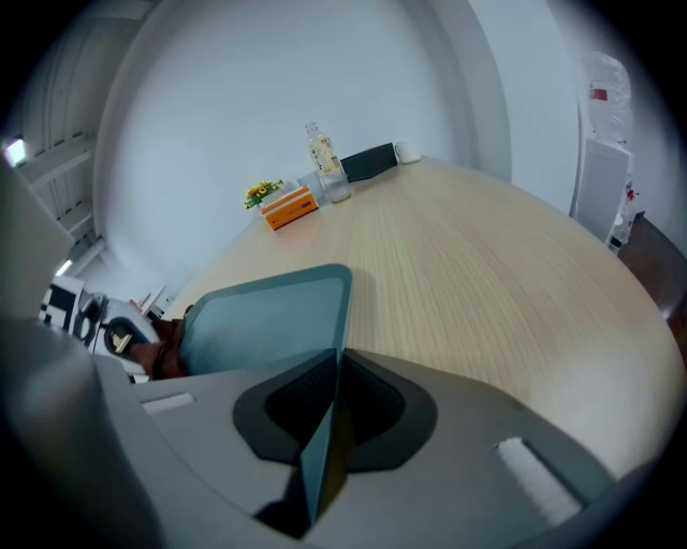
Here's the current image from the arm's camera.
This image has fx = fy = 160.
Along the camera's viewing axis, the spot at column 298, row 180 is 52.3 centimeters out.
Along the camera's viewing axis, the spot at column 367, row 142 is 64.5 centimeters out.
Along the camera's viewing axis, the spot at column 214, row 198 is 85.7 centimeters out.
Along the camera's viewing axis, the spot at column 232, row 178 is 78.0 centimeters out.
Along the camera's viewing axis, the spot at column 246, row 255 is 40.4 centimeters out.
